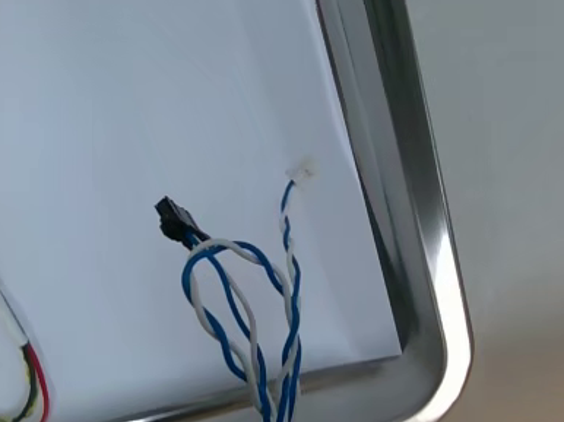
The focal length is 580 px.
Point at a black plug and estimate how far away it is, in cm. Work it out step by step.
Position in the image: (176, 222)
Endpoints: (159, 201), (194, 244)
Size in pixels = √((194 − 159)² + (244 − 201)²) = 55 px
True size ≈ 2.1 cm
Distance = focal length × true size / size in pixels = 580 × 2.1 / 55 = 22.1 cm
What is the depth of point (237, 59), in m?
0.197
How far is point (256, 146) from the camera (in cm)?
20.5
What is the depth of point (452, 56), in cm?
20.3
